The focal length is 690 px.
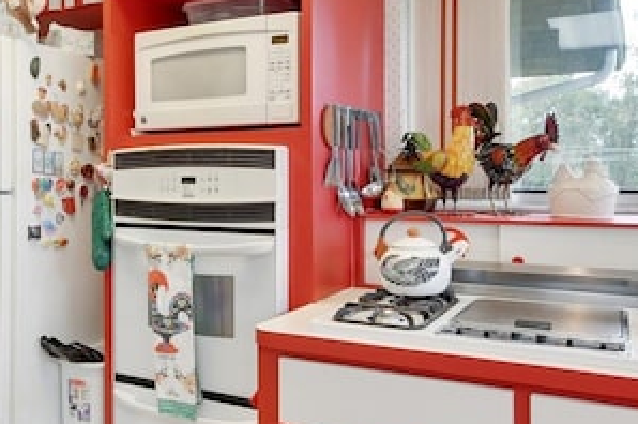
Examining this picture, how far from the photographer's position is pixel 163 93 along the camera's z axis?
7.58 feet

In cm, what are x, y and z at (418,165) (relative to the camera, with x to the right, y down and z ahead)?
(32, -14, 234)

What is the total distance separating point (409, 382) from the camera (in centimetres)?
145

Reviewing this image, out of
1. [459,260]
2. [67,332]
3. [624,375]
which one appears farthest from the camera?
[67,332]

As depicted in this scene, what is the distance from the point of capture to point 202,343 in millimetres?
2122

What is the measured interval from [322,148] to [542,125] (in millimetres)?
835

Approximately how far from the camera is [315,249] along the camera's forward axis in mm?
2046

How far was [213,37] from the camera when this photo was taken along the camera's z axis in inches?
86.8

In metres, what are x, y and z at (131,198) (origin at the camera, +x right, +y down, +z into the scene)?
(-0.62, -0.04, 2.26)

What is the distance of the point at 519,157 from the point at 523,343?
0.98 metres

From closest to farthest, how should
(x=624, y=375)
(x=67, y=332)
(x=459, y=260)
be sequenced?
(x=624, y=375) < (x=459, y=260) < (x=67, y=332)

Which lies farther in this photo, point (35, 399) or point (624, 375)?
point (35, 399)

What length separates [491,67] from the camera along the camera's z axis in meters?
2.48

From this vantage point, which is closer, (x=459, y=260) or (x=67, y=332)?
(x=459, y=260)

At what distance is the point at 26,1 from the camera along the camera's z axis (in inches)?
98.7

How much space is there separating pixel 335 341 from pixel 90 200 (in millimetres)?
1455

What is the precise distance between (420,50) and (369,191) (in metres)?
0.60

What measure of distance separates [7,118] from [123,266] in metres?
0.61

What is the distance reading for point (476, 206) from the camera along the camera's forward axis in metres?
2.42

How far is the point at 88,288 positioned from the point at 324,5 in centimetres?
135

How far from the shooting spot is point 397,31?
102 inches

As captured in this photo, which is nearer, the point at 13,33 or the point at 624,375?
the point at 624,375

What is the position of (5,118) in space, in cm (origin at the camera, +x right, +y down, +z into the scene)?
(-103, -30, 227)
